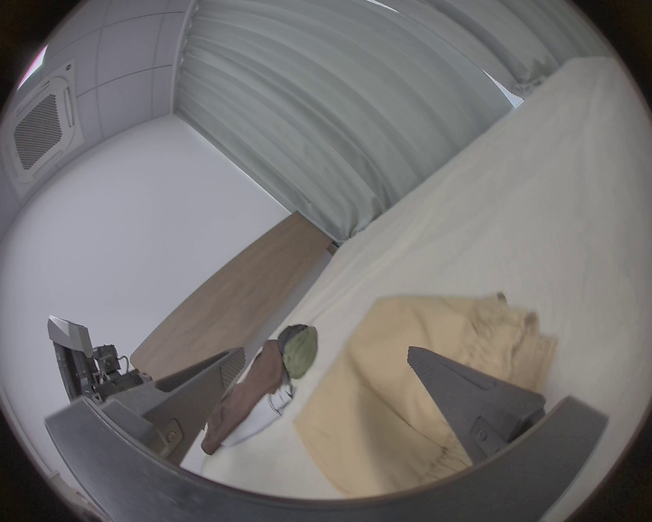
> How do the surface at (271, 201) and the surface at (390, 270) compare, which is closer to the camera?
surface at (390, 270)
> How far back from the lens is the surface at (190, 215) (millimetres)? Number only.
1026
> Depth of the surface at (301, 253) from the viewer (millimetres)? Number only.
1249
